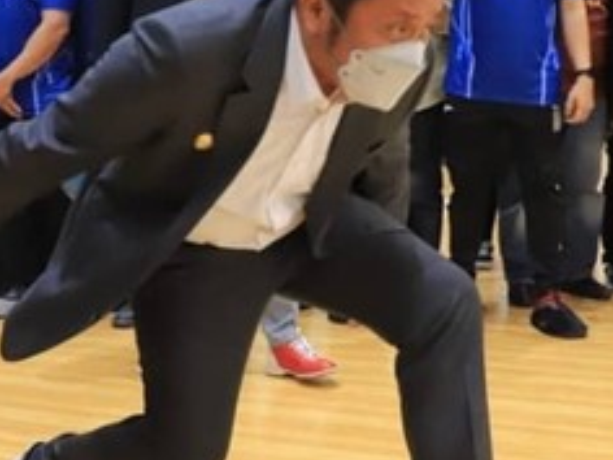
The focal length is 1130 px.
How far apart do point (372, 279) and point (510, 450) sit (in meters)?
0.94

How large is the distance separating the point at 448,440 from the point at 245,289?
1.28 ft

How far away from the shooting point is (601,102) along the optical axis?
4.02 metres

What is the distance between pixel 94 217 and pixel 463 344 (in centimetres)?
60

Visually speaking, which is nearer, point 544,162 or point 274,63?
point 274,63

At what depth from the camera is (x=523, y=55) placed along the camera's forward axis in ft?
11.5

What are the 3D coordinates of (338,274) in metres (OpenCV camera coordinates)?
(0.05, 0.07, 1.86)

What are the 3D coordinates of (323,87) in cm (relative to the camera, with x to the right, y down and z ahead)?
(2, -21, 166)

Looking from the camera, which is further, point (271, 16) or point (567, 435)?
point (567, 435)

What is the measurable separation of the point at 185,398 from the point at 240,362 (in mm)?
109

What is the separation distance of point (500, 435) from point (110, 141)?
4.80ft

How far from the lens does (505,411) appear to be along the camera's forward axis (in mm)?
2876

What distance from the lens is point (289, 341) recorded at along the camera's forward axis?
10.5 ft

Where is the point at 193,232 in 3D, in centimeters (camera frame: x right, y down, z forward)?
(-18, 0, 176)

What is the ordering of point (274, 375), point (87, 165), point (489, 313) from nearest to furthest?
1. point (87, 165)
2. point (274, 375)
3. point (489, 313)

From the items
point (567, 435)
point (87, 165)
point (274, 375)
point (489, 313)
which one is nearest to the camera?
point (87, 165)

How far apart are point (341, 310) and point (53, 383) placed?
62.7 inches

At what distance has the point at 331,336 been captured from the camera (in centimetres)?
373

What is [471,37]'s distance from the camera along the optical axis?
356 cm

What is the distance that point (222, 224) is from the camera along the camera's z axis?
5.79ft

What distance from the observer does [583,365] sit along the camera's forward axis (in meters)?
3.29

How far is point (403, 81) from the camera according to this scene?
1631 mm

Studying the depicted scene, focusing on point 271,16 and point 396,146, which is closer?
point 271,16
